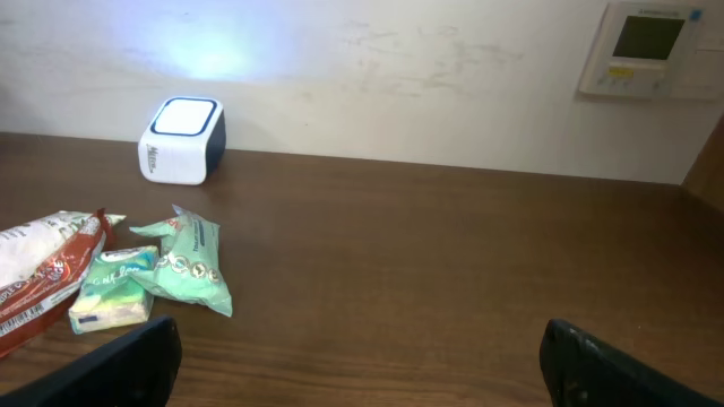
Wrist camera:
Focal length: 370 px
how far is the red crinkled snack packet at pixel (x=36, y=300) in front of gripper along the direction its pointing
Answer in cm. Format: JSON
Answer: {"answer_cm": 14.6}
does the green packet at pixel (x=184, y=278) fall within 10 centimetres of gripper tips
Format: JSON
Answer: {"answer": false}
